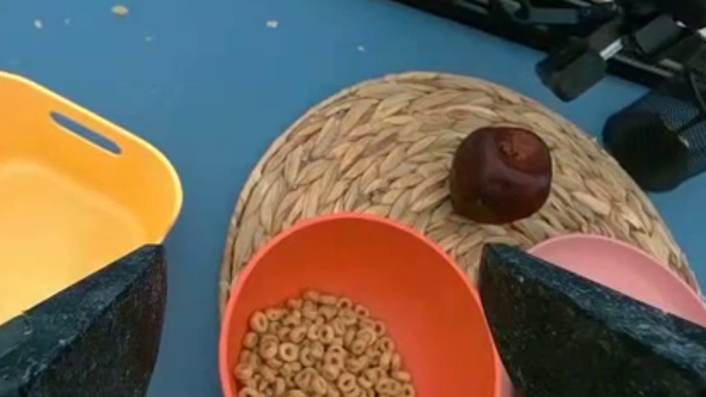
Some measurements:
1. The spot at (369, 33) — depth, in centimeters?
Estimated at 47.4 centimeters.
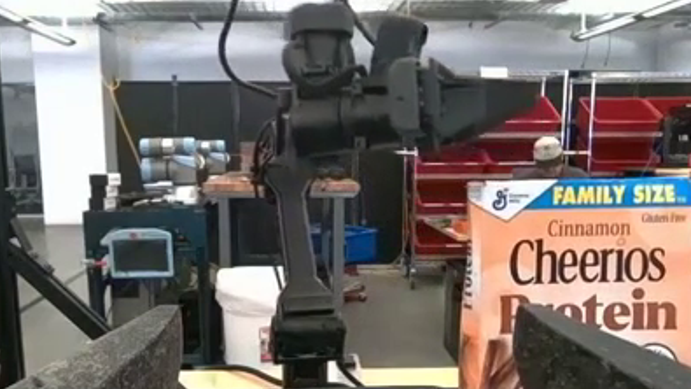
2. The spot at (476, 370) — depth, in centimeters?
Estimated at 50.5 centimeters.
